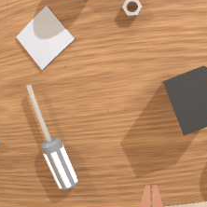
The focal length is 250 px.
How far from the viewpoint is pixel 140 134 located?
25.4 centimetres

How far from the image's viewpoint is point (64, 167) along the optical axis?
258 mm

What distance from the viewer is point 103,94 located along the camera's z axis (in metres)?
0.251

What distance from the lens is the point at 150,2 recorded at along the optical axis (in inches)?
8.63

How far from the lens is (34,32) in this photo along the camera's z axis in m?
0.244

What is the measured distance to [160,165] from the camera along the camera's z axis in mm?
259

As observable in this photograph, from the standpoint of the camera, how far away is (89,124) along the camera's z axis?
262 mm

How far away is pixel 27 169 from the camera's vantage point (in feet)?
0.958
